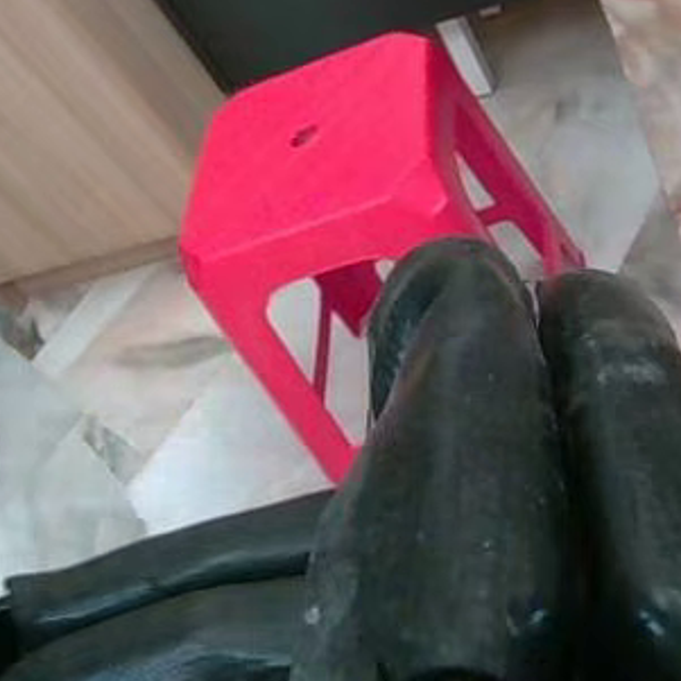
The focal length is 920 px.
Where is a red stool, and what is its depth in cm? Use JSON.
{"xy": [326, 175], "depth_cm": 82.0}
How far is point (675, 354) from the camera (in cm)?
7.8
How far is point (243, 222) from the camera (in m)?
0.827
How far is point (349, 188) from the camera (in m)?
0.793
